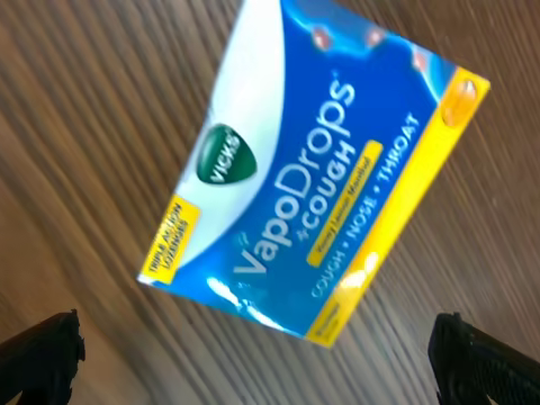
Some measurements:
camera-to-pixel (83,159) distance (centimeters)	15
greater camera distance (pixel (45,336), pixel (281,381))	pixel (281,381)
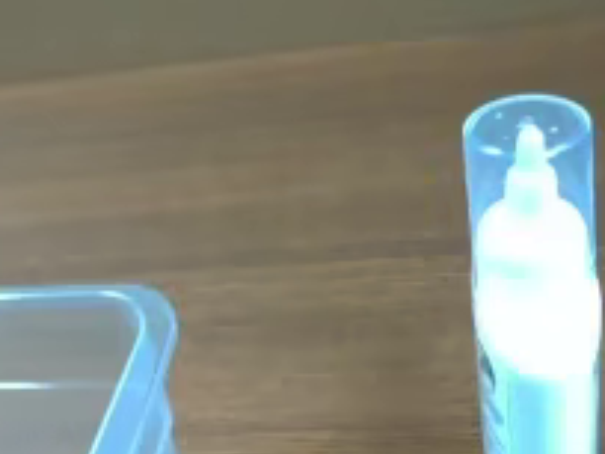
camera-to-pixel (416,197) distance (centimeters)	45
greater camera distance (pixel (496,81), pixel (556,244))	pixel (496,81)
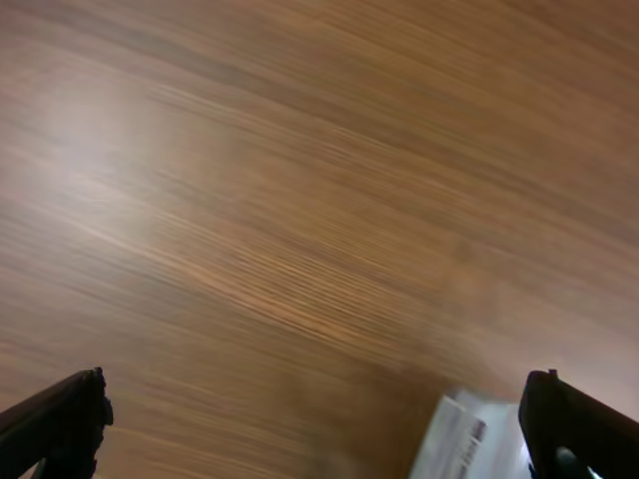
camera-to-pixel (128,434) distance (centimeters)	26
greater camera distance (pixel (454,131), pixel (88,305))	pixel (454,131)
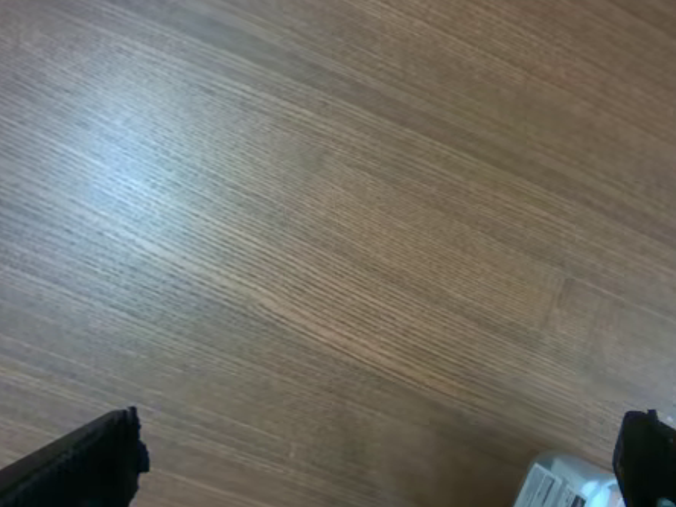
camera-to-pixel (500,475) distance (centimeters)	28
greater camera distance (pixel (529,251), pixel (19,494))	pixel (529,251)
